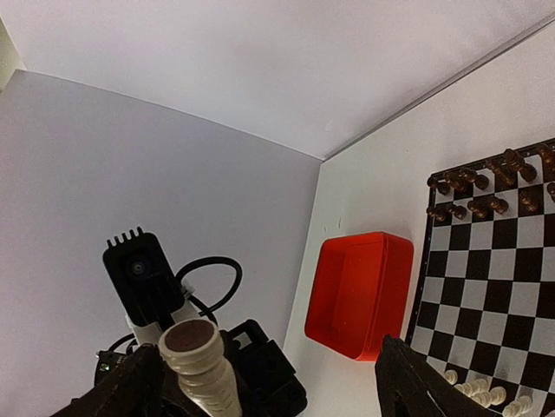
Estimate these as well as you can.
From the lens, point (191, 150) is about 73 centimeters away.
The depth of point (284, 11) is 38 centimeters.
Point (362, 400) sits 38 centimeters from the camera.
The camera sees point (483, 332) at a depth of 23 centimeters.
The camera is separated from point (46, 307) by 55 centimeters.
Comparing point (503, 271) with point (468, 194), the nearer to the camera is point (503, 271).
